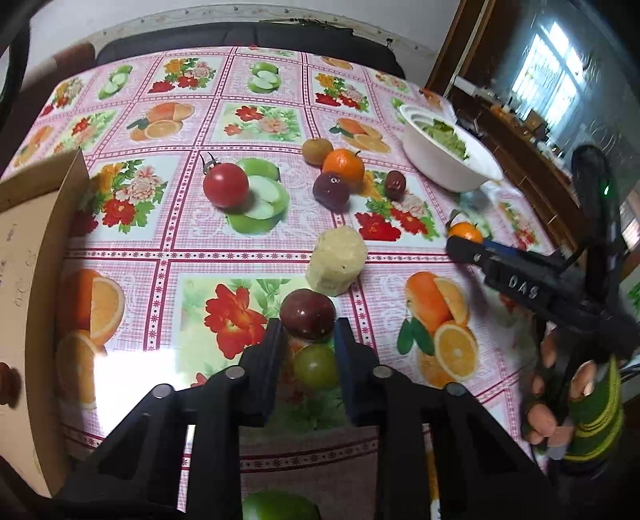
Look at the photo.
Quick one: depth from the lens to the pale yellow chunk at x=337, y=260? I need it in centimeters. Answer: 12.7 centimeters, roughly.
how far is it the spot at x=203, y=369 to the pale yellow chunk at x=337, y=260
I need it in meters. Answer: Around 0.090 meters.
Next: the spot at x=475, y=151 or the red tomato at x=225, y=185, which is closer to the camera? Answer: Going with the red tomato at x=225, y=185.
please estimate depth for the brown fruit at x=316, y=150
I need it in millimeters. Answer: That's 201 millimeters.
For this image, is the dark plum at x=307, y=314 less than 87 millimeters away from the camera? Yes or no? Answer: no
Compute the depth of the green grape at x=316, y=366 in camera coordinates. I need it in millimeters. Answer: Estimated at 110 millimeters.
